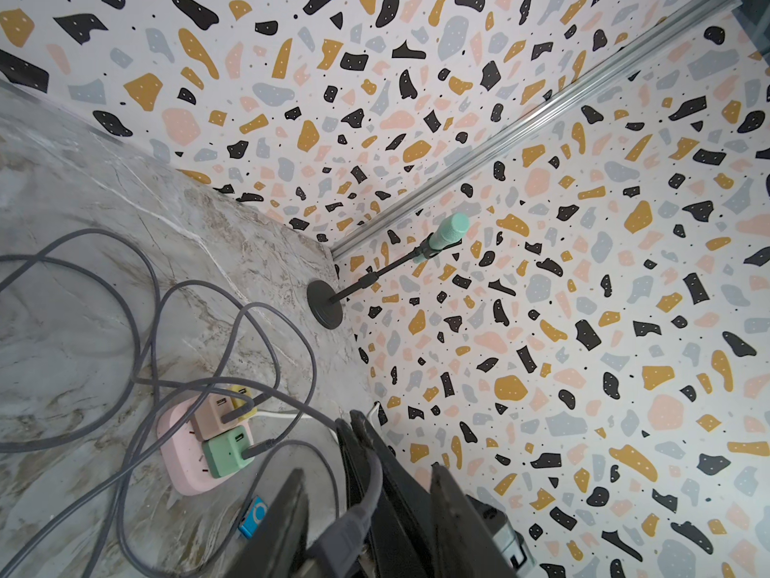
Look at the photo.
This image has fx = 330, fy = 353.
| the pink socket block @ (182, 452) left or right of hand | left |
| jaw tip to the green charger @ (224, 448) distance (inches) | 12 |
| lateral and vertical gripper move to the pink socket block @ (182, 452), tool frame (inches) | 8 to the left / 8 down |
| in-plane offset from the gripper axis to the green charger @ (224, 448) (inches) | 6 to the left / 8 down |
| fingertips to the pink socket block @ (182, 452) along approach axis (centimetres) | 18 |
